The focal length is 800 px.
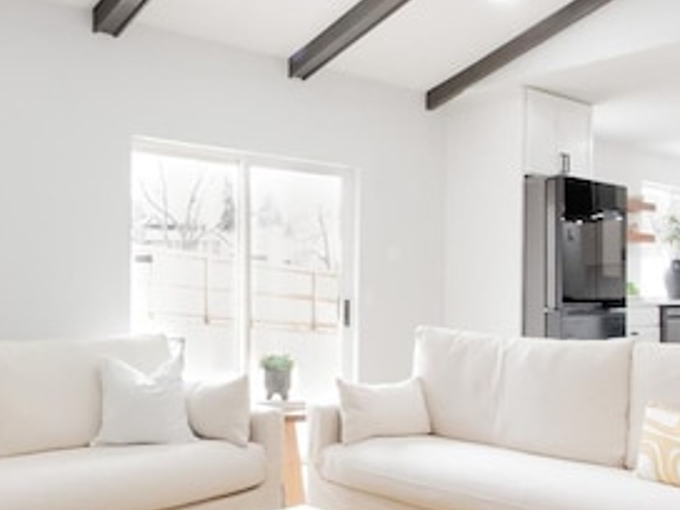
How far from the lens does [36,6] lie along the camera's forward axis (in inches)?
146

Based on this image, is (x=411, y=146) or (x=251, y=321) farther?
(x=411, y=146)

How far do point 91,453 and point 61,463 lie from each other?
0.22 meters

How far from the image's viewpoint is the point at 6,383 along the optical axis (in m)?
3.00

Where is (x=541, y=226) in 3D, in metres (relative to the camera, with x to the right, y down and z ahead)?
(1.20, -0.15, 5.29)

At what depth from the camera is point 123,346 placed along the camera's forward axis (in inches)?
136

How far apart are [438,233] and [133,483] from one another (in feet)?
11.2

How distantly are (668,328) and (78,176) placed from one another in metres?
4.74

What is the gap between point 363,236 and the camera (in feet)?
17.0

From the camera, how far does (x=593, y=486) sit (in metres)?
2.62

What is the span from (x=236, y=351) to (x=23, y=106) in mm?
1809

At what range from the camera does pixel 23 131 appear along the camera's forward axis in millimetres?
3607

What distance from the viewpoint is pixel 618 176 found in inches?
294

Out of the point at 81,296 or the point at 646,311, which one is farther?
the point at 646,311

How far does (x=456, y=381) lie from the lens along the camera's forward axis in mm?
3532

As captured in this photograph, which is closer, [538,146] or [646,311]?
[538,146]

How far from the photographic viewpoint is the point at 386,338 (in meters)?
5.27

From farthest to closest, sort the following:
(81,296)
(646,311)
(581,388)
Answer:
(646,311) > (81,296) > (581,388)

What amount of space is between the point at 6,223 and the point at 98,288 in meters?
0.56

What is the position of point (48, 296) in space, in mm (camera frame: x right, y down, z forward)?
(-1377, 190, 3629)

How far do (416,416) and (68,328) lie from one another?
5.48 feet

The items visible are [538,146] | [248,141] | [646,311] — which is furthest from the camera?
[646,311]

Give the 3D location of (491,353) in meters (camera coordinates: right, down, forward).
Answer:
(0.62, 0.43, 3.51)
